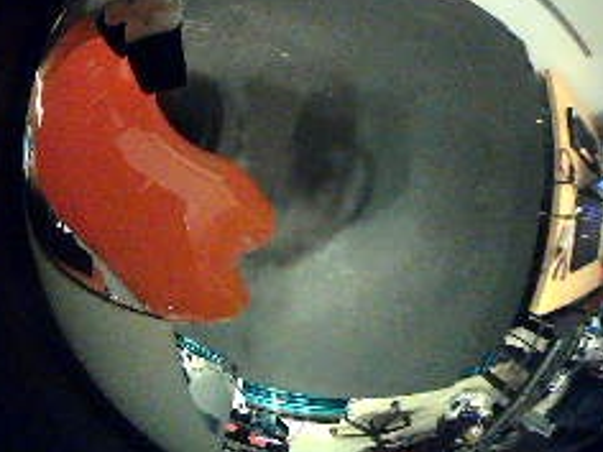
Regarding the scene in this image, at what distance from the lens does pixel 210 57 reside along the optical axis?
23.3cm

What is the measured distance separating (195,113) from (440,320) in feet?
1.53

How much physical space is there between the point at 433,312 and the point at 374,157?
242 mm

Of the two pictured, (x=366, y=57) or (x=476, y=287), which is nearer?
(x=366, y=57)

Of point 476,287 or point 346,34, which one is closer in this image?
point 346,34

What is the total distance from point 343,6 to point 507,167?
0.42m

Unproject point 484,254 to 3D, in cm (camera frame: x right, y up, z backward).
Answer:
(26.7, -6.9, -22.0)

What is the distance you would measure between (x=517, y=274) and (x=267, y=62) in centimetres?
56.2

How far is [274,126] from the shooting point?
0.757 ft

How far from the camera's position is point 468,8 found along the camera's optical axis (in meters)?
0.13

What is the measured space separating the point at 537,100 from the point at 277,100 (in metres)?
0.57

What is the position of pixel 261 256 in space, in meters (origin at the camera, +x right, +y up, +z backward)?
(-0.049, -0.038, -0.252)

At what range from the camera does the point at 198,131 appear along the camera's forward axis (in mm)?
247

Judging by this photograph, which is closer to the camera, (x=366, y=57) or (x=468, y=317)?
(x=366, y=57)

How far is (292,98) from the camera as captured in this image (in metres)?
0.22

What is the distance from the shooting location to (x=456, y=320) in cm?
23.9

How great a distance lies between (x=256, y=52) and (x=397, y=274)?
379 mm

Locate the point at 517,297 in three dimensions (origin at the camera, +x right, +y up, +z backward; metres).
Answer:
(0.375, -0.188, -0.224)

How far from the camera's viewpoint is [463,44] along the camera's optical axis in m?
0.16

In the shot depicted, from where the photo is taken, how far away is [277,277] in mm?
256

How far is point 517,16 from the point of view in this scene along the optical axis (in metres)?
0.06
